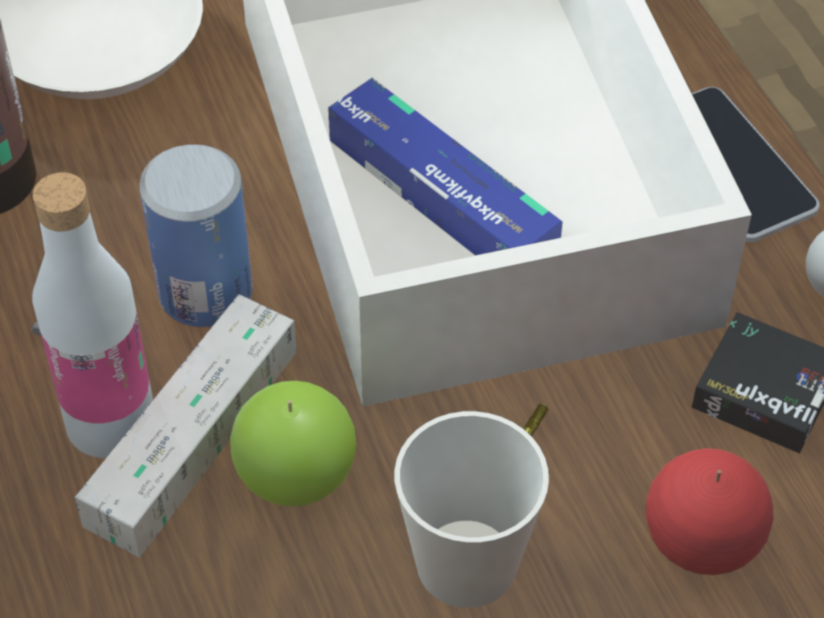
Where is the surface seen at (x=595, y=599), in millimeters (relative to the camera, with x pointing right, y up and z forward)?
(115, -182, 1153)

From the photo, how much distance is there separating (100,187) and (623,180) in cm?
38.5

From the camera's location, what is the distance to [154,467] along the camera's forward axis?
116.7 cm

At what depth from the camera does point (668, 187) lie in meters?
1.302

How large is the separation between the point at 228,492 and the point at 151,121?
13.33 inches

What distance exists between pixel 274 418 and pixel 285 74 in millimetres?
266

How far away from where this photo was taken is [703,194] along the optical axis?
4.039 ft

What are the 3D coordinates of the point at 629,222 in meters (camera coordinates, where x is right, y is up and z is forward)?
(0.157, 0.063, 1.337)

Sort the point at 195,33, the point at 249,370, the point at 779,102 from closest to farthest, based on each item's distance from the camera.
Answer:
the point at 249,370
the point at 195,33
the point at 779,102

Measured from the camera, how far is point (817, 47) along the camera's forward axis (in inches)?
99.69

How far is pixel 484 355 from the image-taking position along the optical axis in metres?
1.232

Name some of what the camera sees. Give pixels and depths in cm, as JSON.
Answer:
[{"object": "box", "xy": [436, 173], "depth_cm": 131.4}]

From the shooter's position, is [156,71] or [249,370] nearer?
[249,370]

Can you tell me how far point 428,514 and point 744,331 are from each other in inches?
10.18

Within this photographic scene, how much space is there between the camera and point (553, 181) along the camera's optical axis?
1361mm

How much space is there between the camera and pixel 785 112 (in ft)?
8.065

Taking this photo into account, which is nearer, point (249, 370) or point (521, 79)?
point (249, 370)

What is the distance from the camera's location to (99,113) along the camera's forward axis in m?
1.405
